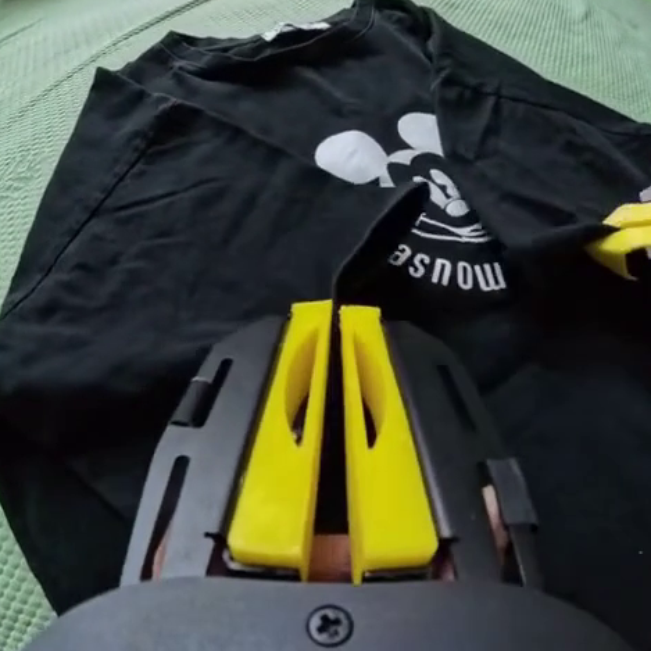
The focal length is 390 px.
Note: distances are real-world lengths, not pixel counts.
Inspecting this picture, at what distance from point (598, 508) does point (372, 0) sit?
1.442ft

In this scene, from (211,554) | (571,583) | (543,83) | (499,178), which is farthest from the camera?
(543,83)

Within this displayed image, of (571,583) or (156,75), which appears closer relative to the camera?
(571,583)

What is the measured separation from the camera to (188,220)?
0.201 metres

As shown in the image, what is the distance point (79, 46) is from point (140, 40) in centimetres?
8.5

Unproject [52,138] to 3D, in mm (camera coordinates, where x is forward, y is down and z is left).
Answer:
(236, -143, 210)

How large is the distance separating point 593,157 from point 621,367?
0.556 feet

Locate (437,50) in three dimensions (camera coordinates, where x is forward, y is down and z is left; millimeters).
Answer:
(280, -238, -95)

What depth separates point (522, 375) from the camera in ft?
0.604

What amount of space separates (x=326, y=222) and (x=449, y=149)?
107mm

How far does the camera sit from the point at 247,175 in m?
0.216

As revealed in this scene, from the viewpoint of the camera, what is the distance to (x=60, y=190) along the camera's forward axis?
0.671 ft

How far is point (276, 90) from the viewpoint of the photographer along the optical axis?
0.816 feet

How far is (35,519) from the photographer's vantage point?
134mm

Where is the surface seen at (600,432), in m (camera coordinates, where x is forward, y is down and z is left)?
(0.171, 0.056, -0.145)

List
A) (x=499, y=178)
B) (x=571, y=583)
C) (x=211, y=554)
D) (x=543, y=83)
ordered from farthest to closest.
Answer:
(x=543, y=83)
(x=499, y=178)
(x=571, y=583)
(x=211, y=554)

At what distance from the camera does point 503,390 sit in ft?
0.593

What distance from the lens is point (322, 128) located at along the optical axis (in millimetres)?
238

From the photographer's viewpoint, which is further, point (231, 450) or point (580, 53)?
point (580, 53)

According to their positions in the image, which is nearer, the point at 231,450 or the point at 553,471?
the point at 231,450

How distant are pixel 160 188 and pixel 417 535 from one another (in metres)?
0.218

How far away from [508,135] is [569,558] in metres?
0.274

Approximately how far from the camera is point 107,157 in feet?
0.709
